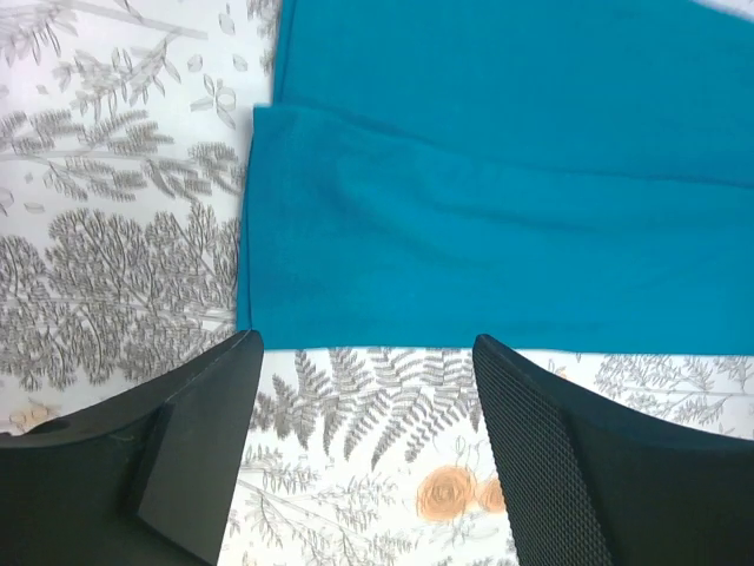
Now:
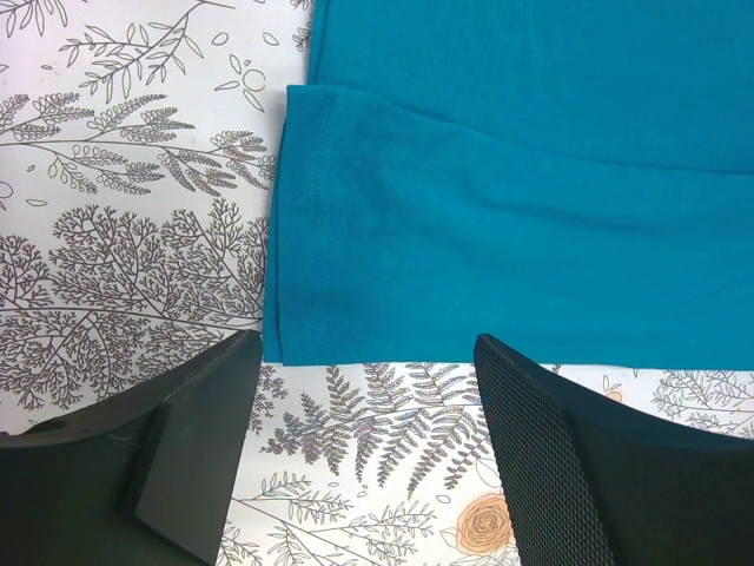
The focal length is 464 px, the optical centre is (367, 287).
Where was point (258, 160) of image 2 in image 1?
[230, 169]
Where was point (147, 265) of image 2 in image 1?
[133, 263]
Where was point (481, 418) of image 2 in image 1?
[437, 399]
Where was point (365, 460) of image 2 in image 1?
[332, 435]
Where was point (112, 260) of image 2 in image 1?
[102, 257]
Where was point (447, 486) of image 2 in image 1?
[407, 459]
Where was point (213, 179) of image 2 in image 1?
[191, 186]
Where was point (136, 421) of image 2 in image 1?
on the gripper
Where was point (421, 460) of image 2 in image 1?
[382, 435]
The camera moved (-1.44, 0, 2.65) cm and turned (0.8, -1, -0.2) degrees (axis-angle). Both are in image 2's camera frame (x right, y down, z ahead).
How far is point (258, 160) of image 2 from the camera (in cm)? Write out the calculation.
Match in image 1: (230, 169)
Lens distortion: small
Without the rotation = (230, 169) rotated by (-0.8, 1, 0.2) degrees = (240, 176)
Shift in x = 240 - 258 = -18 px
Pixels from centre = 240 - 367 = -127 px
Depth = (focal length · move right - pixels from centre · move ahead) / shift = (464 · (-1.44) - (-127) · 2.65) / (-18) = (-668.16 - (-336.55)) / (-18) = -331.61 / (-18) = 18.4 cm
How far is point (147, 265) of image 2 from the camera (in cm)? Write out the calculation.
Match in image 1: (133, 263)
Lens distortion: small
Without the rotation = (133, 263) rotated by (-0.8, 1, 0.2) degrees = (143, 269)
Shift in x = 143 - 147 = -4 px, too small to triangulate
Depth ≈ 17.9 cm
